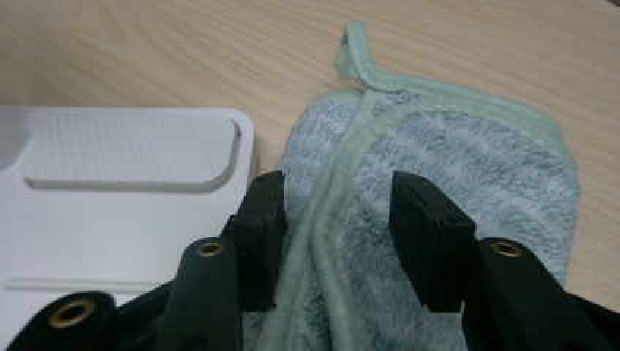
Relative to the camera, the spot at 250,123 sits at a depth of 15 centimetres.
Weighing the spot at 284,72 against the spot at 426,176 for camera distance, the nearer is the spot at 426,176.
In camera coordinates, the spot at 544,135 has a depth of 14 centimetres.
